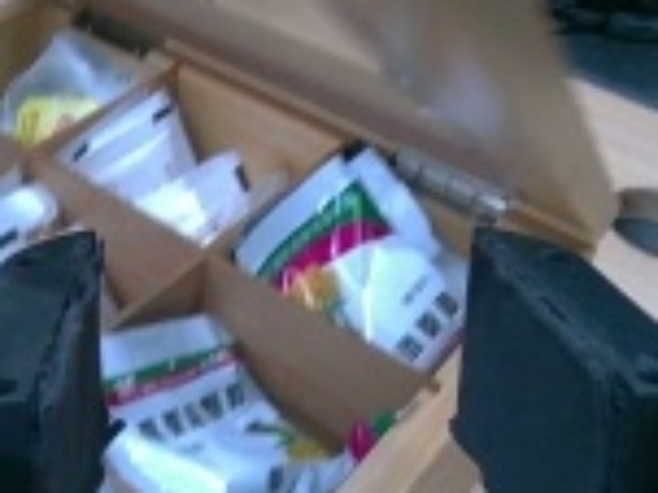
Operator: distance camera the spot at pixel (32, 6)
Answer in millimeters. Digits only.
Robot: 345
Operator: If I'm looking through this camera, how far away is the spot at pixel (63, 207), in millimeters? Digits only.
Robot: 279
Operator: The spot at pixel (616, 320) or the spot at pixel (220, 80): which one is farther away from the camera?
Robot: spot at pixel (220, 80)
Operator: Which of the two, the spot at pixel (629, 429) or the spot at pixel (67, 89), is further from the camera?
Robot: spot at pixel (67, 89)
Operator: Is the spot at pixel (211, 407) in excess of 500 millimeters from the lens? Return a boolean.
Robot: false
